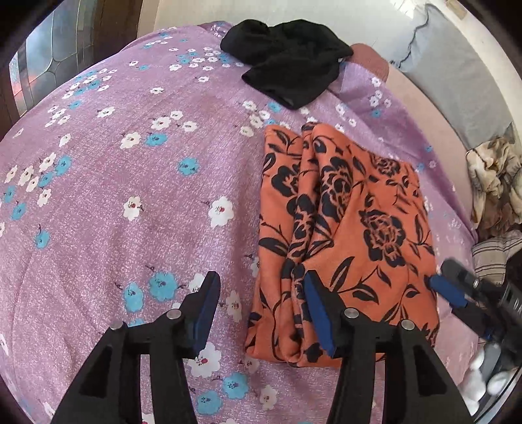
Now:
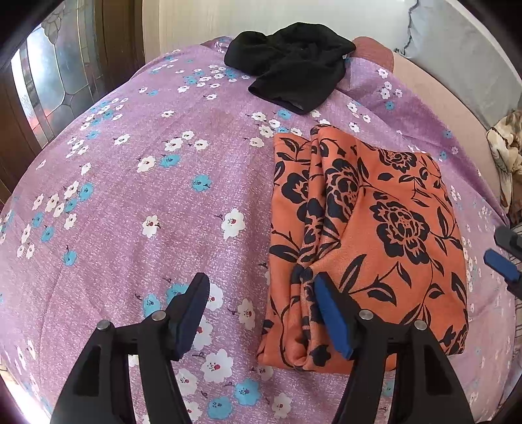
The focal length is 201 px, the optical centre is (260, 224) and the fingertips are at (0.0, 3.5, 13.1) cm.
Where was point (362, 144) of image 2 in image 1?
[354, 146]
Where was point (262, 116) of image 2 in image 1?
[253, 106]
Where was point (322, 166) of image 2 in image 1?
[318, 162]
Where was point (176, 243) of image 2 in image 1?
[160, 229]
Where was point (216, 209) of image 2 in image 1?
[203, 195]
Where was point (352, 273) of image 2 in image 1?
[341, 273]
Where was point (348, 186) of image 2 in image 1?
[343, 186]
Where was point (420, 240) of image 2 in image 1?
[396, 246]
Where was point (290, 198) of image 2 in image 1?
[280, 191]
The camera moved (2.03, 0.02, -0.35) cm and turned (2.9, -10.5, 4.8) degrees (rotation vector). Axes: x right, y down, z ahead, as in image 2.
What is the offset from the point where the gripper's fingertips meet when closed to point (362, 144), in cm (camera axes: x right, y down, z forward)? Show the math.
Match in image 1: (354, 146)
Lens distortion: too large to triangulate
Depth by eye ≈ 20.3 cm
Right of the camera ≈ 12.1 cm
Down from the camera ≈ -9.4 cm
Offset = (right, down, depth) - fingertips = (12.1, -9.4, 20.3) - (0.0, 3.5, 13.1) = (12.1, -12.9, 7.2) cm
Between the fingers? no
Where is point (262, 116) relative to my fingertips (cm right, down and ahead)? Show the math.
Match in image 1: (253, 106)
Lens distortion: too large to triangulate
Depth by eye ≈ 26.6 cm
Right of the camera ≈ 0.4 cm
Down from the camera ≈ -15.9 cm
Offset = (right, down, depth) - fingertips = (0.4, -15.9, 26.6) - (0.0, 3.5, 13.1) = (0.4, -19.4, 13.5) cm
Between the fingers? no
